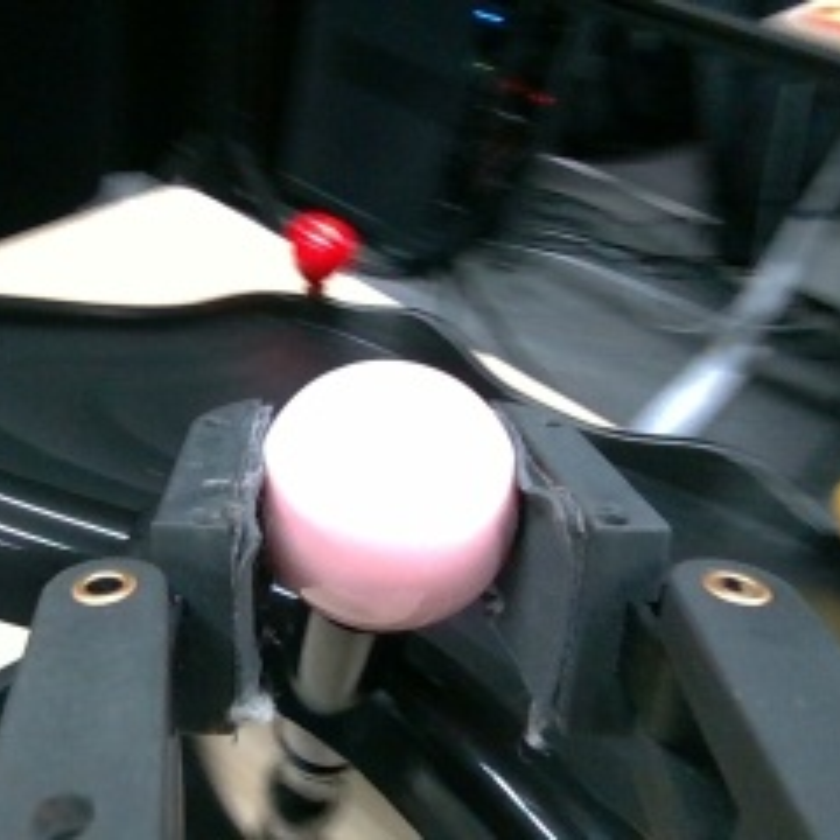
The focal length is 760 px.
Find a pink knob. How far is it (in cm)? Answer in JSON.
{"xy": [393, 491], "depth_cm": 8.2}
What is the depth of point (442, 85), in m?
1.503
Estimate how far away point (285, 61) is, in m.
1.607
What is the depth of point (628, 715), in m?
0.076
